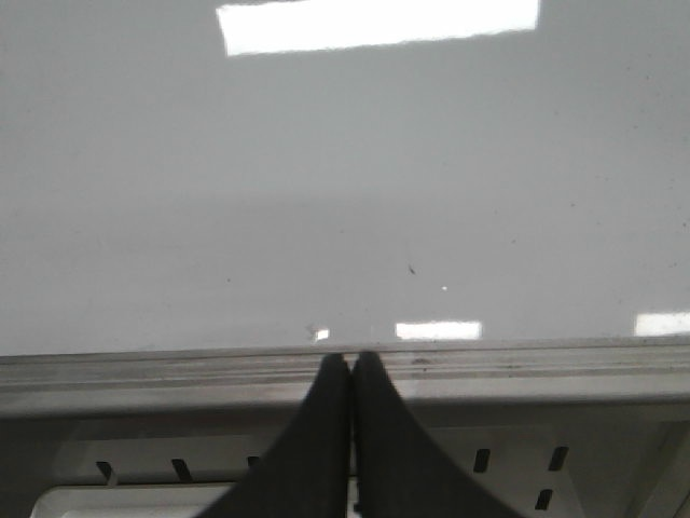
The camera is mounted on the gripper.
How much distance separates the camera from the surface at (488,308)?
Somewhere near 7.0 inches.

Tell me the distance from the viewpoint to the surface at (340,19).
The camera is 7.3 inches from the surface at (340,19).

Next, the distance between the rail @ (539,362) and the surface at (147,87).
Roughly 6.4 inches.

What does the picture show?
A pale, glossy flat surface with bright light reflections, a grey ridged edge strip along it, and a dark, blurry pointed shape at the bottom.

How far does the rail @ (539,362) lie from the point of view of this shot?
Roughly 6.9 inches from the viewpoint.

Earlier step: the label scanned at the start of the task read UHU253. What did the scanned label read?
The scanned label read UHU253.

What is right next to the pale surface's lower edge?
A grey ridged strip

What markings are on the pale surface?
Small scattered dark specks

